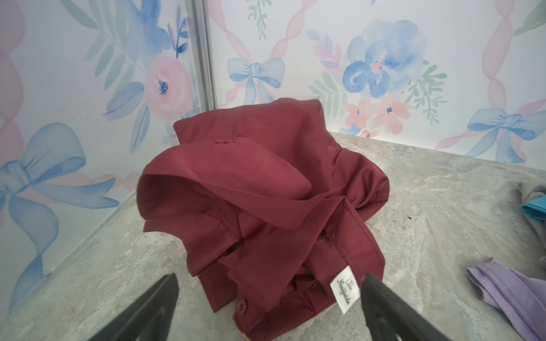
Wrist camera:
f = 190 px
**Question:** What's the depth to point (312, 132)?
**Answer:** around 22.2 centimetres

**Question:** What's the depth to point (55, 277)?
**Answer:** around 19.8 centimetres

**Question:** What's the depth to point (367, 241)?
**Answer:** around 17.4 centimetres

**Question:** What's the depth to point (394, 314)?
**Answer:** around 6.9 centimetres

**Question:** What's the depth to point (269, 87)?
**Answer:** around 48.0 centimetres

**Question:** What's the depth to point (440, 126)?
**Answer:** around 44.2 centimetres

